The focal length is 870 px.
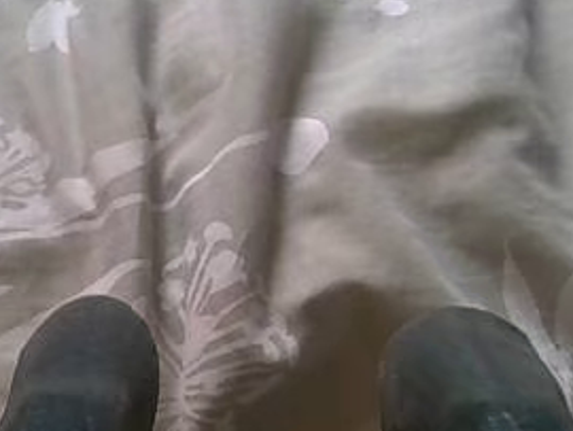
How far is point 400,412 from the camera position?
94 mm

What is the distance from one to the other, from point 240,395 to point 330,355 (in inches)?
1.11

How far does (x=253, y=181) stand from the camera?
0.264 meters

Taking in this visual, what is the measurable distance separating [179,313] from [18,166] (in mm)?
77

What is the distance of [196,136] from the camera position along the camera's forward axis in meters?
0.273

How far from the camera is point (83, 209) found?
267 millimetres

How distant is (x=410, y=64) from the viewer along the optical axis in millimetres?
284

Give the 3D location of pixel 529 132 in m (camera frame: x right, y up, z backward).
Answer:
(0.074, 0.025, -0.275)

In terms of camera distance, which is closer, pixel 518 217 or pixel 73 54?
pixel 518 217

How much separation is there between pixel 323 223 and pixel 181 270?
44 mm

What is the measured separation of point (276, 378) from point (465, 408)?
17.0 centimetres

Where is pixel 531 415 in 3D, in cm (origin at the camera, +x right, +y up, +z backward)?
(2.1, -1.7, -7.3)

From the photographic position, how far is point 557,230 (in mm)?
264

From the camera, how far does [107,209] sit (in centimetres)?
26.6

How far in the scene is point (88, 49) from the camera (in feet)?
0.969

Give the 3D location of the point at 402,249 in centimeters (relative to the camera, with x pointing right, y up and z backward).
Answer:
(3.3, -1.0, -25.7)

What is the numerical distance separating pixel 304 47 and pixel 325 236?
0.071 metres

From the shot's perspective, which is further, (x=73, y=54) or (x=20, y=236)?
(x=73, y=54)

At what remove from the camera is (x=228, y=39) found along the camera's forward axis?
293 mm

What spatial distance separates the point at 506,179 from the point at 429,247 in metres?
0.033
